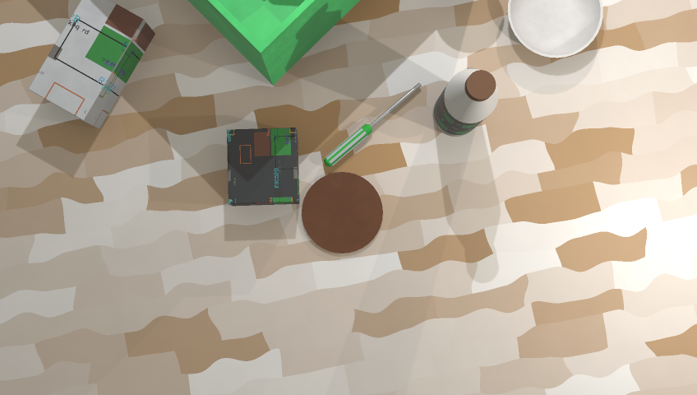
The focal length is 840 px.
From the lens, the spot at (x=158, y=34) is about 103.0cm away.
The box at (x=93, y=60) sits 96.0cm from the camera.
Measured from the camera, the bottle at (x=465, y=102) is 87.9cm away.
